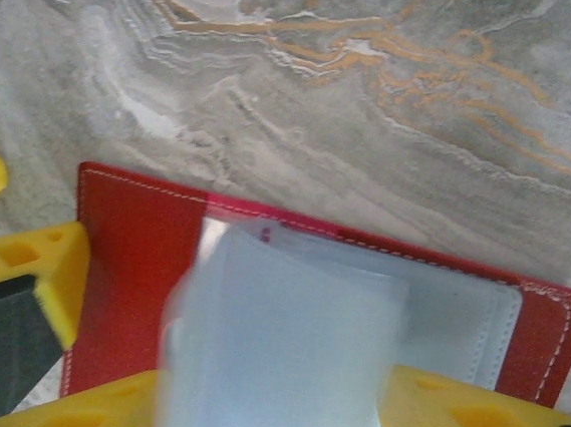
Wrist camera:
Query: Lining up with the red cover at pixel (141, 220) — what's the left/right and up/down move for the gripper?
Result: Left 1.8 in / up 0.7 in.
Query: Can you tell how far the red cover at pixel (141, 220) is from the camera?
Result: Approx. 5.4 in.
